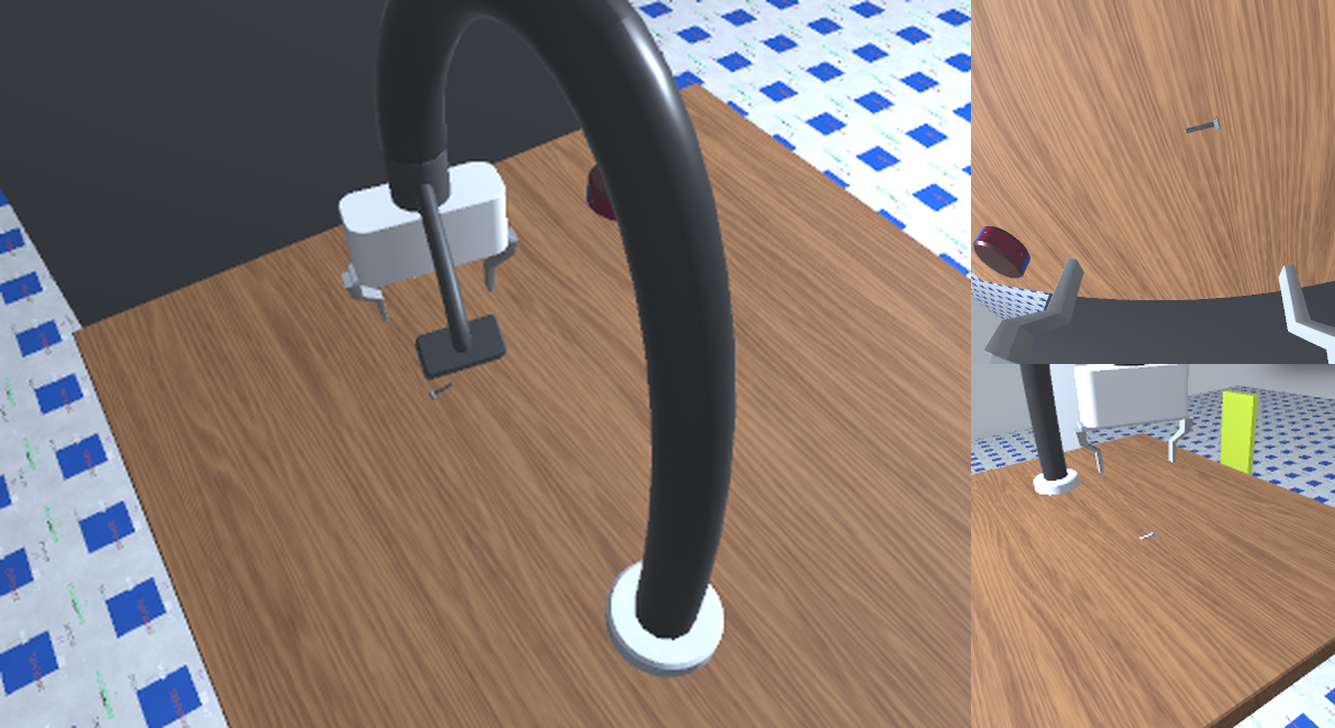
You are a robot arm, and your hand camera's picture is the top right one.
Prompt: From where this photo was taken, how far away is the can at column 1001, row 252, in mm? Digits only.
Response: 339

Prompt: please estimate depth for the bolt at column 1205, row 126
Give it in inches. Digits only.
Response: 7.7

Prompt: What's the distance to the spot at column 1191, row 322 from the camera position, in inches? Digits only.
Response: 23.2

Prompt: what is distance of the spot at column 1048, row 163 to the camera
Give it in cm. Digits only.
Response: 25.8

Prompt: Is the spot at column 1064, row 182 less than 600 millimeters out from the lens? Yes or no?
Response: yes

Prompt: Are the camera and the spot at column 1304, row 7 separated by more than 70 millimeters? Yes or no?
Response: yes

